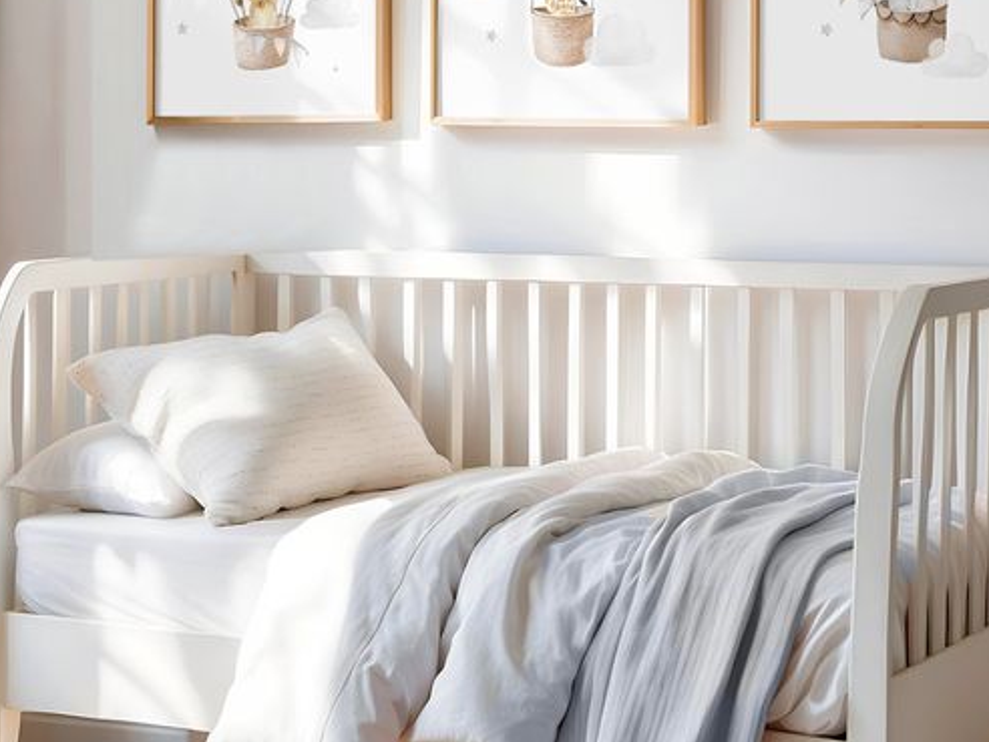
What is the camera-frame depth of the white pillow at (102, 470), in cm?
300.6
